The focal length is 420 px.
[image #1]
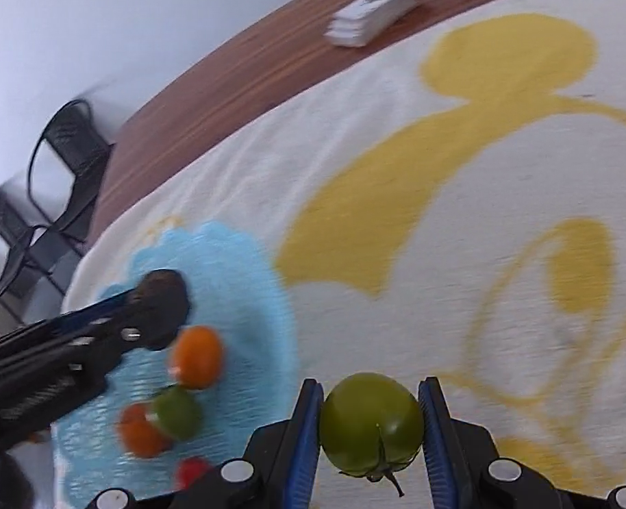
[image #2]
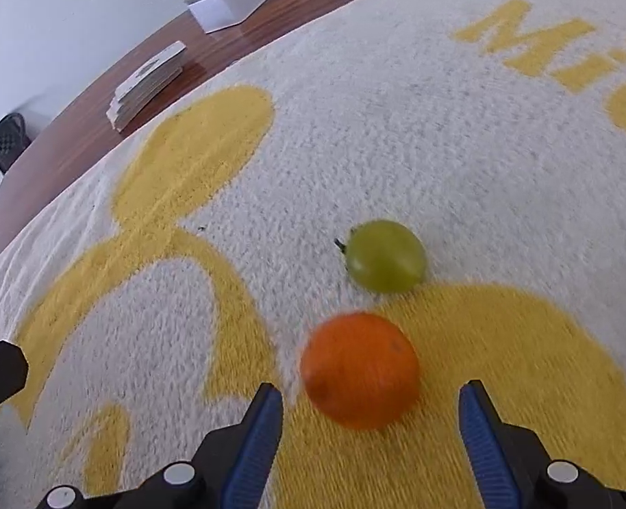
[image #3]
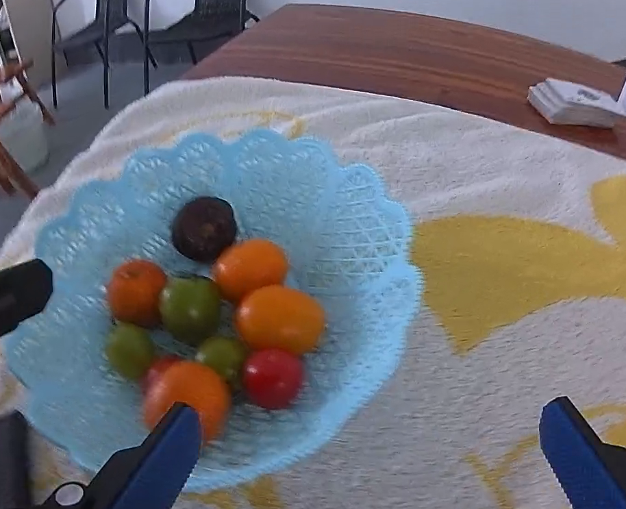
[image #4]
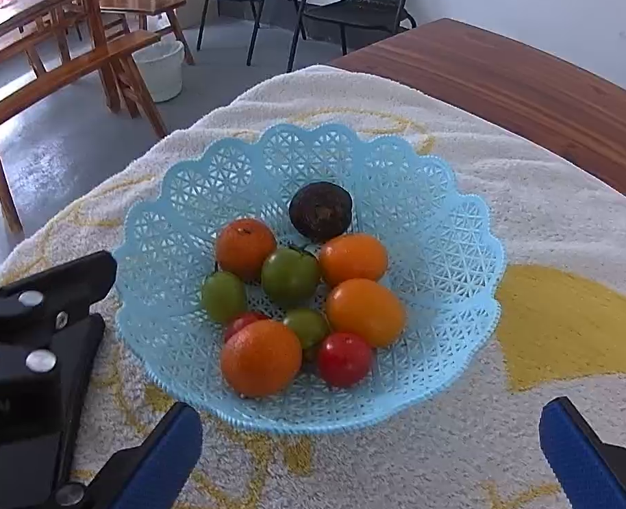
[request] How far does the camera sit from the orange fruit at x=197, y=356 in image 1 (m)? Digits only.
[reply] 0.248
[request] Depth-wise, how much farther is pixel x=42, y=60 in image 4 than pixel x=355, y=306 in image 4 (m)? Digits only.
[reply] 2.534
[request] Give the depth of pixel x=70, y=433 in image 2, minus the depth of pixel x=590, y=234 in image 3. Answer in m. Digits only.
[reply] -0.056
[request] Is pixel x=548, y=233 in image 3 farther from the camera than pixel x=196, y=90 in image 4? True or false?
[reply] false
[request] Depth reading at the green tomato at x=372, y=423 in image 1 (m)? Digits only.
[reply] 0.102
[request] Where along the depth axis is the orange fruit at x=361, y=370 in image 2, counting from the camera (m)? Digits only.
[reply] 0.117
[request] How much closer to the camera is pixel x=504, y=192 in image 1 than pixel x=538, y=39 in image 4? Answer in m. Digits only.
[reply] 1.300
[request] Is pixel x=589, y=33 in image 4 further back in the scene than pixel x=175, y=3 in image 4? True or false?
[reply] false
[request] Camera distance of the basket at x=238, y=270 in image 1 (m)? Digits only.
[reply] 0.258
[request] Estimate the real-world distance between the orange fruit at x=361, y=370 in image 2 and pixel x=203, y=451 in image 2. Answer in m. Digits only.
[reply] 0.051
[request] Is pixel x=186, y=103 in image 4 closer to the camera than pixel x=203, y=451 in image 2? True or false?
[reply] false
